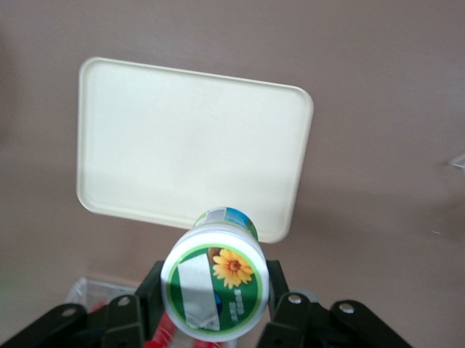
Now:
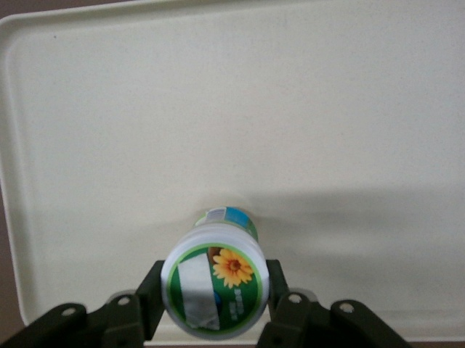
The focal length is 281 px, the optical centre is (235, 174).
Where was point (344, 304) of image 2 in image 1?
on the gripper
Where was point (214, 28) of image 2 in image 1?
[188, 83]
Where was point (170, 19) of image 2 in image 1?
[168, 74]
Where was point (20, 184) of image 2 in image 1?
[83, 133]
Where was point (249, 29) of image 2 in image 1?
[203, 87]
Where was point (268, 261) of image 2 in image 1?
on the gripper
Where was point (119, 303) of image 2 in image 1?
on the gripper
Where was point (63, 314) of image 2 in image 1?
on the gripper
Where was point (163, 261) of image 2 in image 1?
on the gripper
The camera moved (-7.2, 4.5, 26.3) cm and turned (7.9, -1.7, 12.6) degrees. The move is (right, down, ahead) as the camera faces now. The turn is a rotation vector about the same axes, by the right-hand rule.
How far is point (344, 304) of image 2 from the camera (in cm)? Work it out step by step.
Same point in image 1: it moves with the camera, so can't triangulate
Depth by eye ≈ 10.1 cm
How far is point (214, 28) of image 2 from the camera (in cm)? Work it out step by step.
Same point in image 1: (188, 83)
Lens distortion: small
Corrected for the turn = (188, 83) rotated by (-7.9, 1.7, -12.6) degrees = (184, 135)
Shift in y = 135 - 28 = 107 px
Pixels from centre = 135 - 174 = -39 px
Depth = (focal length * move down - pixels from centre * move ahead) / shift = (281 * 4.5 - (-39) * 26.3) / 107 = (1264.5 - (-1025.7)) / 107 = 2290.2 / 107 = 21.4 cm
